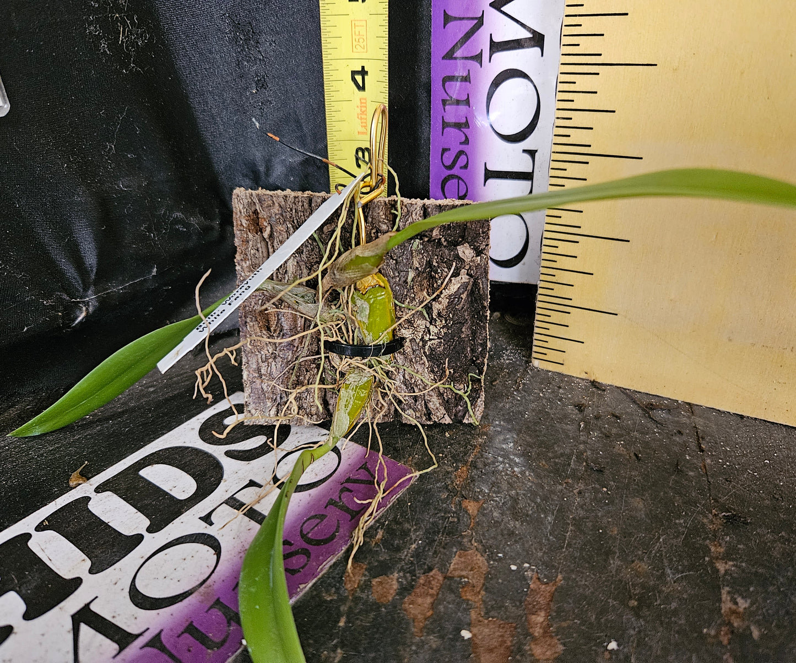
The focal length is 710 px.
The direct distance between the spot at (2, 156) and the white plant tag near (259, 276) works out to 5.5 inches.
In the depth comparison of the spot at (281, 446) and the white plant tag near (259, 276), the closer one is the white plant tag near (259, 276).
The spot at (776, 44) lies at roughly 9.5 inches from the camera.
From where the picture was taken, the spot at (10, 564) is about 8.6 inches away.
Relative to the camera, the spot at (2, 156) sits at a depth of 11.1 inches.
The segment joining the spot at (281, 446) and the spot at (776, 44) has a length of 8.8 inches.
